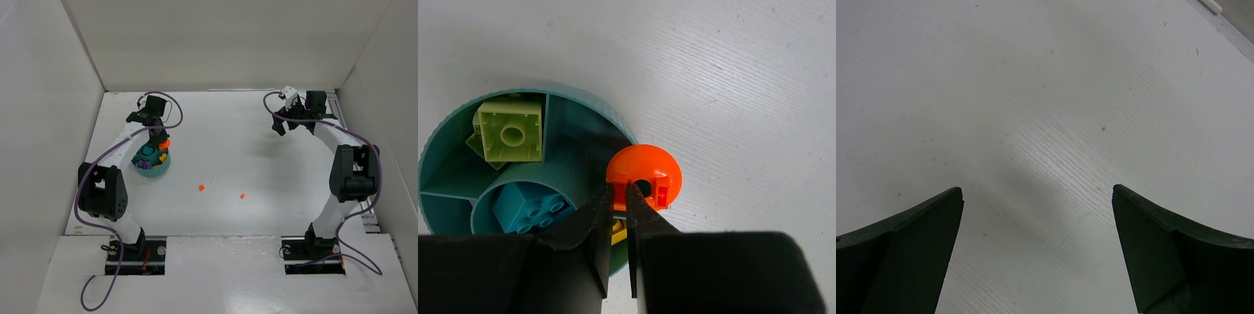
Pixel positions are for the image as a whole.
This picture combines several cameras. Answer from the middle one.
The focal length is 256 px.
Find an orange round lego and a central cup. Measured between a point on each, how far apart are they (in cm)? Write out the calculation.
Orange round lego: pixel (640, 163), depth ~ 15.3 cm
Central cup: pixel (559, 173), depth ~ 15.3 cm
Offset across the image ~ 4.9 cm
Depth offset = 15.3 - 15.3 = 0.0 cm
Straight-line distance = sqrt(offset across the image**2 + depth offset**2) = sqrt(4.9**2 + 0.0**2) = 4.9 cm
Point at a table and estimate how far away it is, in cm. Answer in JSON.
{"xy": [731, 78], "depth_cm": 23.9}
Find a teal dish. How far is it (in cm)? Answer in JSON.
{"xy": [581, 99], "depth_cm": 14.9}
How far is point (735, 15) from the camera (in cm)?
22.1
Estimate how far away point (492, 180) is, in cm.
18.5
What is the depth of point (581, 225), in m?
0.09
